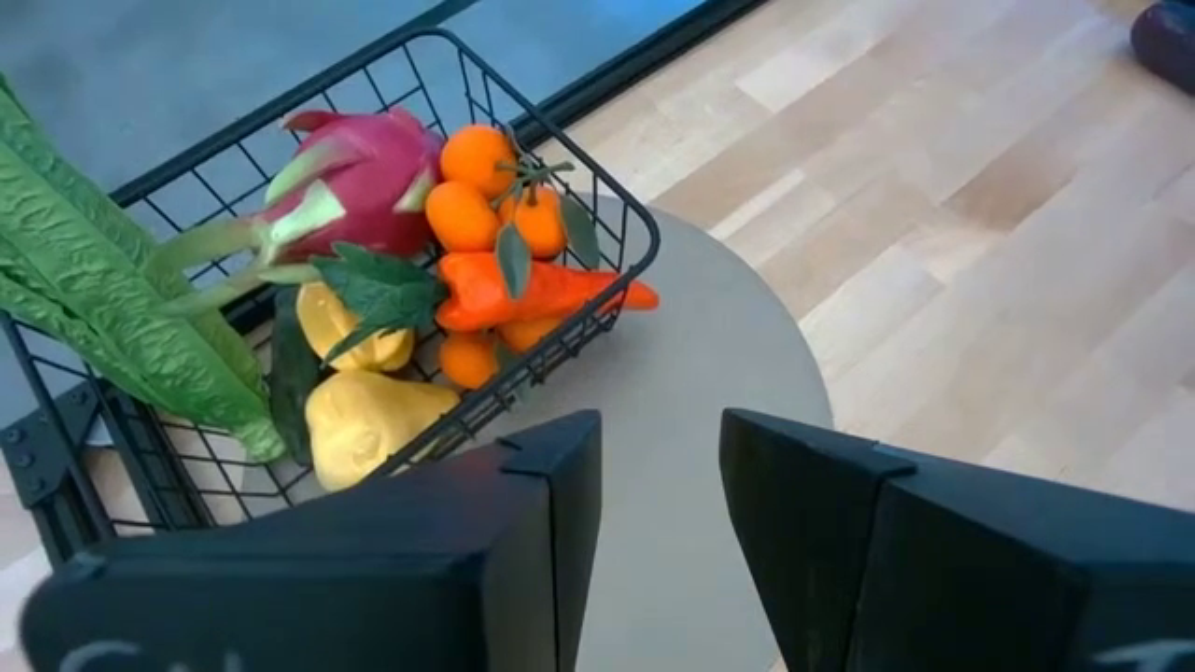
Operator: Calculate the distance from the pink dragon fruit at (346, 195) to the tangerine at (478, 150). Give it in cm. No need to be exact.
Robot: It's about 7 cm.
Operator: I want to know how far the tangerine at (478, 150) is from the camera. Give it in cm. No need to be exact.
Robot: Roughly 33 cm from the viewpoint.
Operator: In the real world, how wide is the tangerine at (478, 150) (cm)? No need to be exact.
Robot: 4 cm or so.
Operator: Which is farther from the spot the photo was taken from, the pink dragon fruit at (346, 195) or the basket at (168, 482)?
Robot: That's the basket.
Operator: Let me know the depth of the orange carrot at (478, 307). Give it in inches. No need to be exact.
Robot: I'd estimate 12 in.
